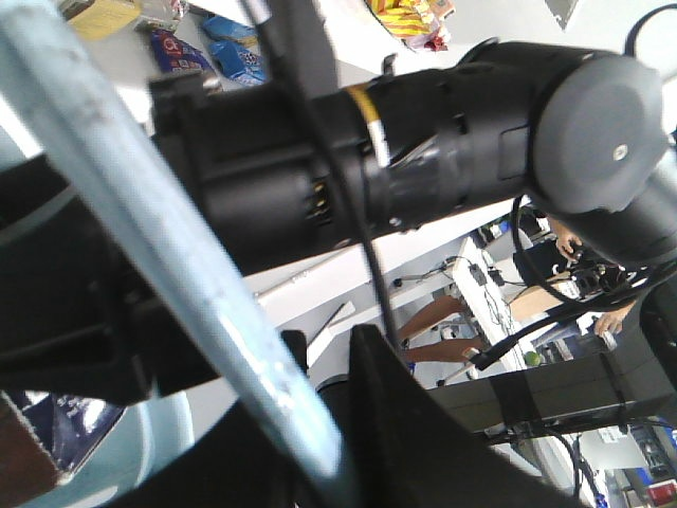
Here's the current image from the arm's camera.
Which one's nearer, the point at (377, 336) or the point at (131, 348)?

the point at (377, 336)

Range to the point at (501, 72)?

about 19.6 cm

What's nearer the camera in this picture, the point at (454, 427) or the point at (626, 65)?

the point at (454, 427)

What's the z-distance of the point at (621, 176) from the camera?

about 22.3 cm

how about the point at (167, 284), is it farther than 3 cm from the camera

yes

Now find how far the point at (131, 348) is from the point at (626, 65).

about 20.3 cm

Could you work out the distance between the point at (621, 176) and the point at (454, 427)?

about 18.8 cm

